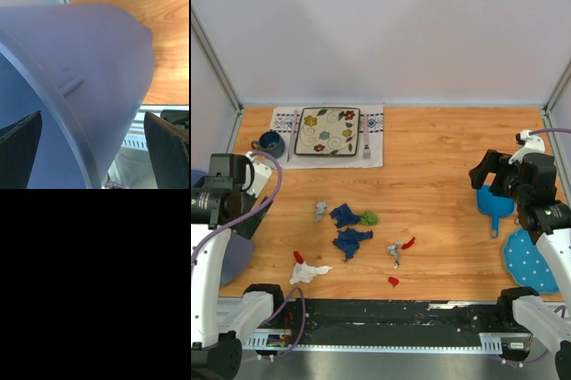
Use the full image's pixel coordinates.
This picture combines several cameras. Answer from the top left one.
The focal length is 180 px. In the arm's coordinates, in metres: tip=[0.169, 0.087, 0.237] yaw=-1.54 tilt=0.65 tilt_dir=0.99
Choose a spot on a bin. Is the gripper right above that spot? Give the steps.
Bin: at (39, 53)
Going straight down, the gripper lands at: (161, 47)
Error right in the picture ≈ -0.022 m
Error up in the picture ≈ 0.055 m (as if seen from straight overhead; perspective puts the point's pixel below the landing spot)
Picture right, in the arm's axes = (cos(yaw), sin(yaw)) = (cos(-1.54), sin(-1.54)) = (0.031, -1.000)
Picture up, in the arm's axes = (-sin(yaw), cos(yaw)) = (1.000, 0.031)
Move = error right · picture right + error up · picture up = -0.022 · (0.031, -1.000) + 0.055 · (1.000, 0.031) = (0.054, 0.024) m
Goal = tip + move = (0.169, 0.087) + (0.054, 0.024) = (0.223, 0.111) m
Length of the move = √(0.054² + 0.024²) = 0.059 m
Lined up (within 0.02 m)? 0.059 ≥ 0.02, so no
